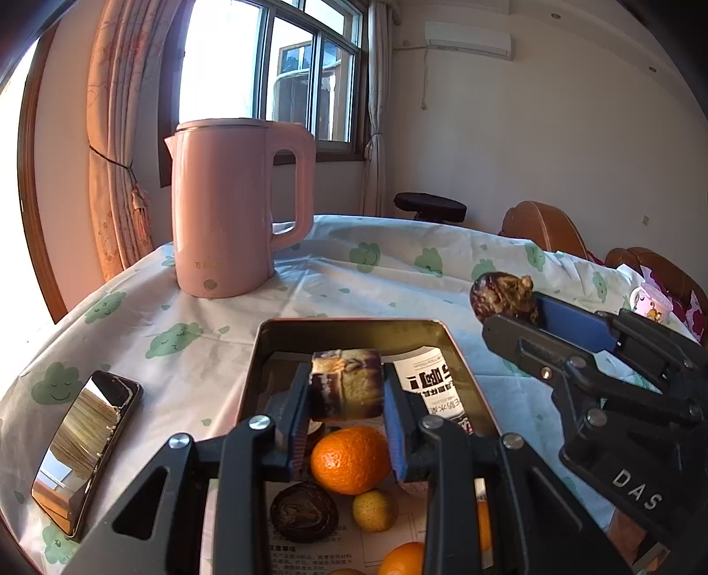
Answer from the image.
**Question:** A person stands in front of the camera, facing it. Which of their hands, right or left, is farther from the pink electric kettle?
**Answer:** Left.

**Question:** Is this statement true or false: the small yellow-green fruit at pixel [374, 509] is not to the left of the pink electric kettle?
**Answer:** True.

